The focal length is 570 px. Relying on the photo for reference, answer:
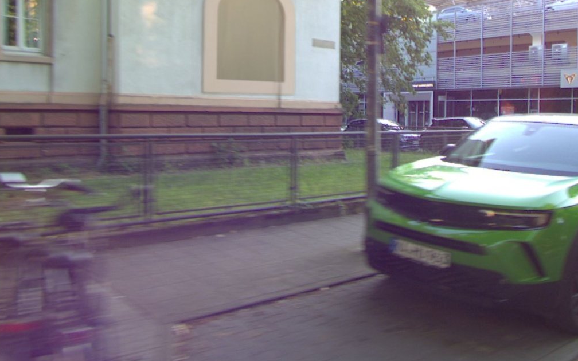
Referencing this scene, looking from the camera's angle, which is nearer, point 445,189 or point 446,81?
point 445,189

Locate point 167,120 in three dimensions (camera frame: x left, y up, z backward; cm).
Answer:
(252, 121, -1176)

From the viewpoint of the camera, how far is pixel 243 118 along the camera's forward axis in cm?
1299

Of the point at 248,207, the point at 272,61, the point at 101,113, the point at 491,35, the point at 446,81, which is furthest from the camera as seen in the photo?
the point at 491,35

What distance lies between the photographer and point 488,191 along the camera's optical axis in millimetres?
4156

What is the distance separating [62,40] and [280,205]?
647 cm

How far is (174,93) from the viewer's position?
11898 millimetres

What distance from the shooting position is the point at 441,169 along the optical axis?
474cm

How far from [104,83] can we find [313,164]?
4.61 metres

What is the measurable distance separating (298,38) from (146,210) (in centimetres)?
832

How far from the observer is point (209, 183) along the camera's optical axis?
9.26 meters

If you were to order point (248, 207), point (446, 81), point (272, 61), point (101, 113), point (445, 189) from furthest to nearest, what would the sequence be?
point (446, 81)
point (272, 61)
point (101, 113)
point (248, 207)
point (445, 189)

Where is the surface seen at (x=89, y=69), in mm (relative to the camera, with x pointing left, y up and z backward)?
(4005, 2141, -11329)

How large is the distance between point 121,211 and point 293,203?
6.74 feet

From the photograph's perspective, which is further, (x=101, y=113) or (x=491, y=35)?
(x=491, y=35)

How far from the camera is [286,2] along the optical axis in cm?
1358

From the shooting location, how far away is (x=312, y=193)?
312 inches

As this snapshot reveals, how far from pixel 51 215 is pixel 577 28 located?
4038 centimetres

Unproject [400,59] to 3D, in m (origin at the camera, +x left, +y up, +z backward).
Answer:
(-4.77, 4.94, -23.84)

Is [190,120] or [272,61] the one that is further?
[272,61]

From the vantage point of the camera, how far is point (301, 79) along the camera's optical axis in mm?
14140

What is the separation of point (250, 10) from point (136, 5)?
9.61ft

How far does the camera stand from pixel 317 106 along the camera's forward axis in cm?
1441
